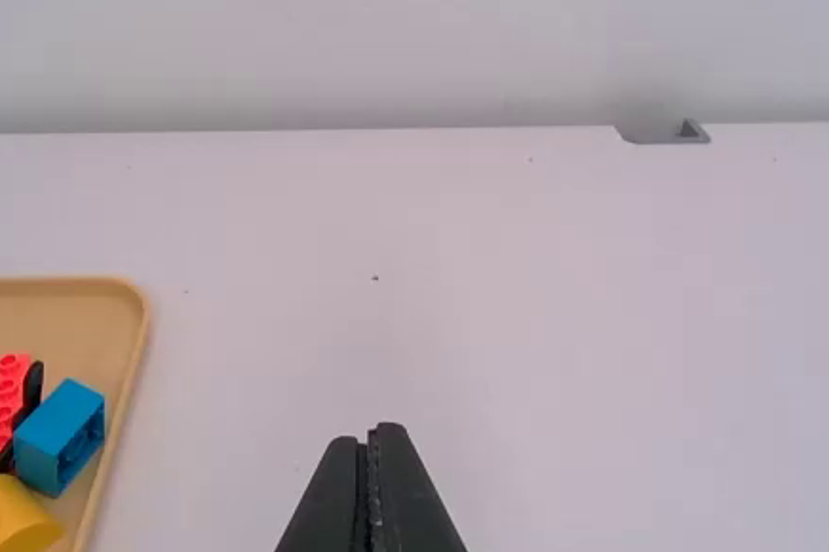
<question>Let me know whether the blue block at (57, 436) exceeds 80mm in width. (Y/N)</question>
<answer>N</answer>
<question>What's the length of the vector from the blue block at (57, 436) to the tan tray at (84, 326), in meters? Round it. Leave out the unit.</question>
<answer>0.10</answer>
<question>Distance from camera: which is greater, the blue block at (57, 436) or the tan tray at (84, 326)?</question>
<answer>tan tray</answer>
